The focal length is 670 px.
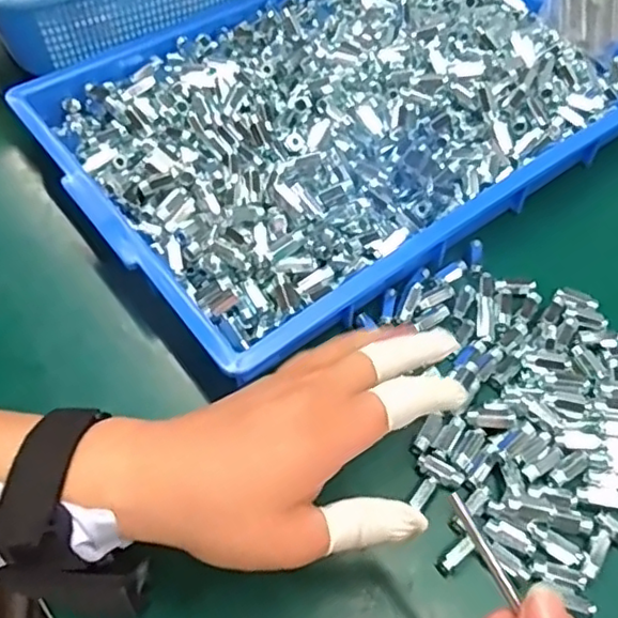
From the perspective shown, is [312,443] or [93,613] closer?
[312,443]

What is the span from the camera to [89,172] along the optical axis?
462mm

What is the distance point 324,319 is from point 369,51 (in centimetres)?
23.6

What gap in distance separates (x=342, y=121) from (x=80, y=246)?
0.665 feet

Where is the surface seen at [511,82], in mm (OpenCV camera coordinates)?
(149, -166, 488)

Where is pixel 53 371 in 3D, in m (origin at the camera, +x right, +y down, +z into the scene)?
(-0.159, 0.039, 0.418)

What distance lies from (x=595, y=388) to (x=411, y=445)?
116mm

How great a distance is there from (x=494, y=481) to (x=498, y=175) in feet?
0.689

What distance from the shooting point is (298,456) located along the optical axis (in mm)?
287

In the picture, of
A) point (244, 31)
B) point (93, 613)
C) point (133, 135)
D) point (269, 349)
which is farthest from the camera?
point (244, 31)

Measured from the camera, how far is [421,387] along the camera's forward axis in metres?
0.320

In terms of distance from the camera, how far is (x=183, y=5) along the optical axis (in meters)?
0.545

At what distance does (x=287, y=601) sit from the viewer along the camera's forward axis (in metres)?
0.343

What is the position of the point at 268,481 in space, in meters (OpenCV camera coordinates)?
(-0.017, 0.074, 0.283)

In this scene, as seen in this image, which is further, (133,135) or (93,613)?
(133,135)

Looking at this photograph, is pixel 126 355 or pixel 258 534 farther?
pixel 126 355

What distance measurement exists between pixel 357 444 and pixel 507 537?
0.117 m

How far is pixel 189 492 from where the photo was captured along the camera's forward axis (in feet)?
0.925

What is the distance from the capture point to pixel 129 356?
41.8 cm

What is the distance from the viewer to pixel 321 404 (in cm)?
30.3

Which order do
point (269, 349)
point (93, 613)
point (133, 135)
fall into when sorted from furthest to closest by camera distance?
point (133, 135)
point (269, 349)
point (93, 613)

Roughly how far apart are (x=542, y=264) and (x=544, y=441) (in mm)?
150

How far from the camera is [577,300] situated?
17.26 inches
